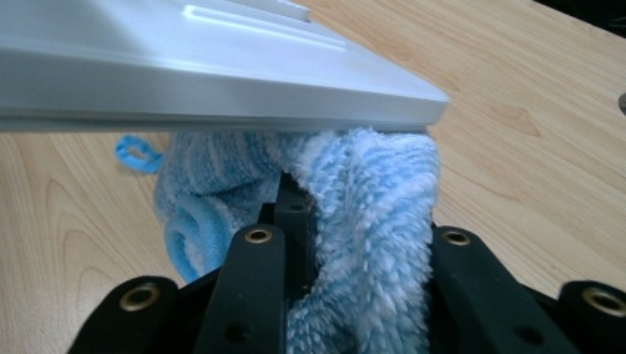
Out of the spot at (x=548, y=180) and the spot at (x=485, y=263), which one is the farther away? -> spot at (x=548, y=180)
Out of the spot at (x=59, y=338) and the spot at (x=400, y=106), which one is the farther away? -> spot at (x=59, y=338)
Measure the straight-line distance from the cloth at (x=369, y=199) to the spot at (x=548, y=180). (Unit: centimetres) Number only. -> 19.3
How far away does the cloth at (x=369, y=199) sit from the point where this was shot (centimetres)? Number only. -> 7.4
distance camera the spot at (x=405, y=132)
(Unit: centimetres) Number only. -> 9.1
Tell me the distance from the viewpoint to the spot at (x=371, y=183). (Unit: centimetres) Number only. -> 7.6
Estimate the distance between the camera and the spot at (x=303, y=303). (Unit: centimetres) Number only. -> 7.7
